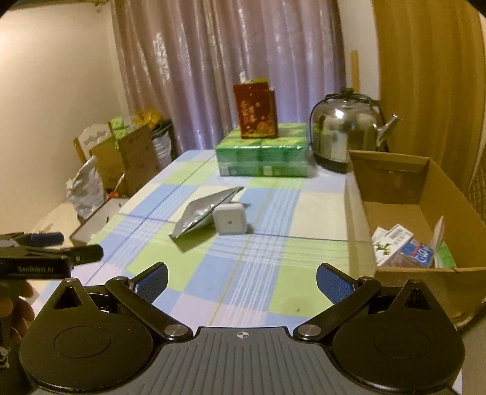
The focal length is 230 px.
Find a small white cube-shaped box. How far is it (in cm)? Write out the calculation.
Pixel: (229, 222)
Opposite edges: (213, 221), (246, 217)
Size in the image = √((246 − 213)² + (221 − 217)²) = 33 px
Real size ≈ 6.6 cm
Depth = focal length × real size ÷ size in the image = 230 × 6.6 ÷ 33 = 46.0 cm
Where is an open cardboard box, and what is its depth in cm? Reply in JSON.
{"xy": [425, 273], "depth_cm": 16.6}
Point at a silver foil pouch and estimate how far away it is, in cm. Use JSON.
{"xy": [203, 214], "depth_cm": 44.7}
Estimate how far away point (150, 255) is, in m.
0.431
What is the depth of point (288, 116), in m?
1.478
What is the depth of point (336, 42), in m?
1.054
